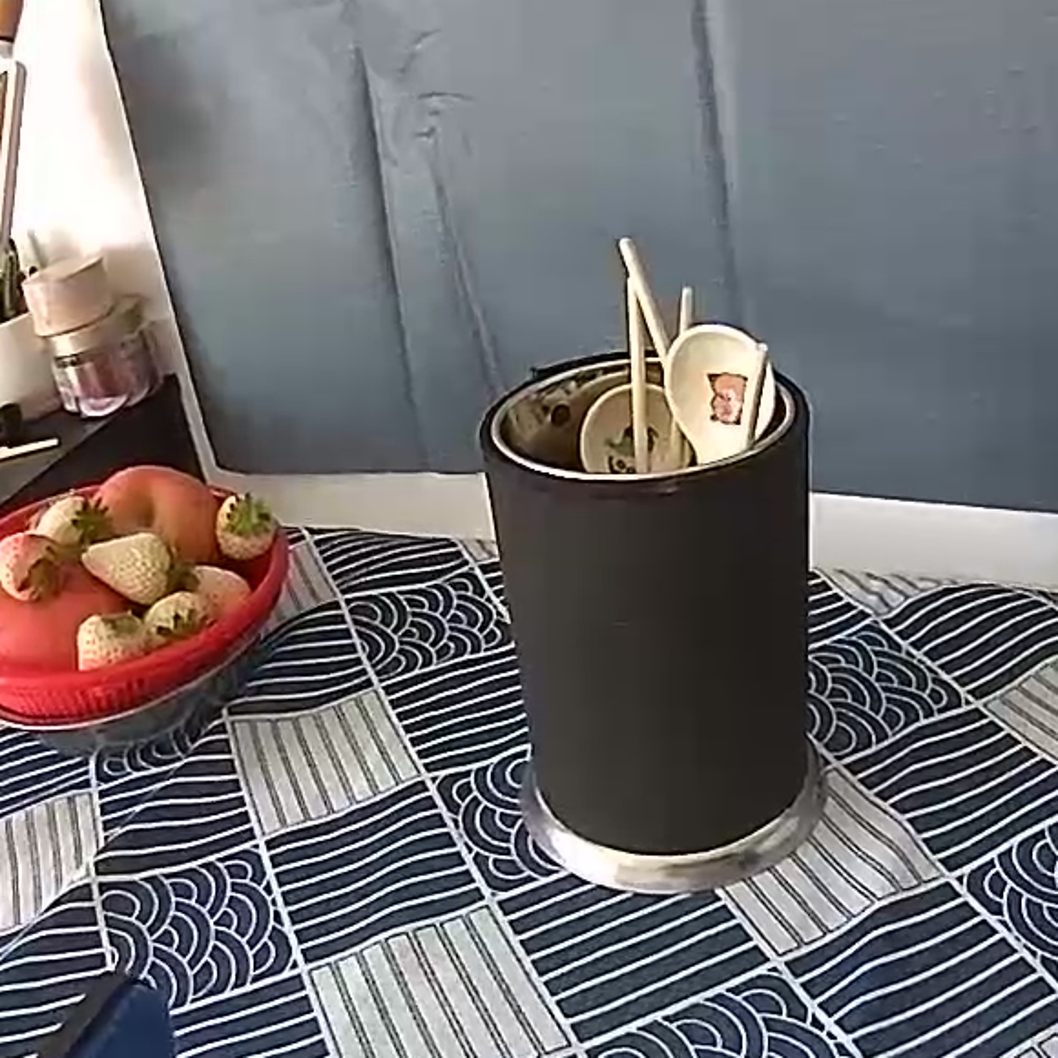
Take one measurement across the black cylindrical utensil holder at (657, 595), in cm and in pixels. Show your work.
Actual size: about 9.7 cm
Edge pixels: (512, 627), (805, 617)
Apparent size = sqrt((805 - 512)^2 + (627 - 617)^2) = 293 px
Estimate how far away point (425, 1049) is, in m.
0.352
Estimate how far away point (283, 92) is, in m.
0.565
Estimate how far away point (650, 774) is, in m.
0.381
